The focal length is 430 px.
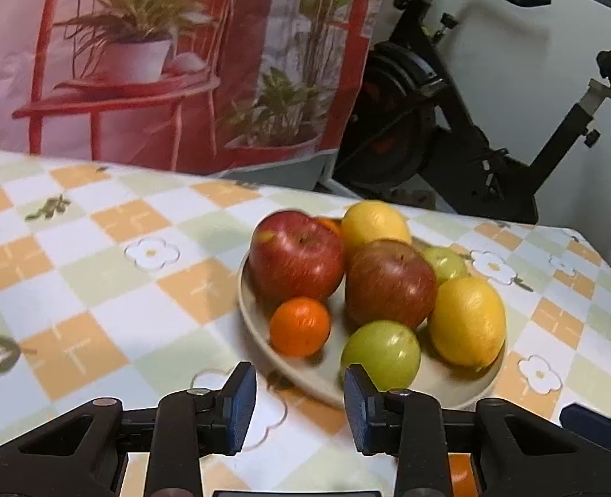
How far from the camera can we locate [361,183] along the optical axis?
145.6 cm

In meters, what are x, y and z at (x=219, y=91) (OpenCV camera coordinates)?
(-0.194, -0.360, 0.917)

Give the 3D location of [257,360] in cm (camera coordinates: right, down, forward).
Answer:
(-3.0, 6.9, 25.8)

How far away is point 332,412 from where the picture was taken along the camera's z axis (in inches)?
9.36

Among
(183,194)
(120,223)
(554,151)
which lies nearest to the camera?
(120,223)

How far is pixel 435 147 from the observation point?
126.3 centimetres

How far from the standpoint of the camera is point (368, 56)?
126.0 cm

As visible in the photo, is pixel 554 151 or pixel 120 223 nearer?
pixel 120 223

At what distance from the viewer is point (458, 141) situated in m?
1.182

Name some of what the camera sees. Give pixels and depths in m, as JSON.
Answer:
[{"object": "beige plate", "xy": [450, 391], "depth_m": 0.257}, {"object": "printed backdrop", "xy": [135, 28], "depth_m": 0.684}, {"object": "exercise bike", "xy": [478, 131], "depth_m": 0.972}, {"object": "loose tangerine", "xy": [300, 327], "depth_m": 0.246}]

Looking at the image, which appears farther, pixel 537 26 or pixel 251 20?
pixel 537 26

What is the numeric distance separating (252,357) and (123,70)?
0.693 metres

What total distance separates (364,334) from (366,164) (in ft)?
4.069

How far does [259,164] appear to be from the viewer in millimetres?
1149

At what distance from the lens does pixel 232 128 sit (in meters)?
1.010

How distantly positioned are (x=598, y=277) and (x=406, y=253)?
354mm

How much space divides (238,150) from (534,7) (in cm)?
107.3

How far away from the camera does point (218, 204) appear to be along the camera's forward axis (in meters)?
0.400
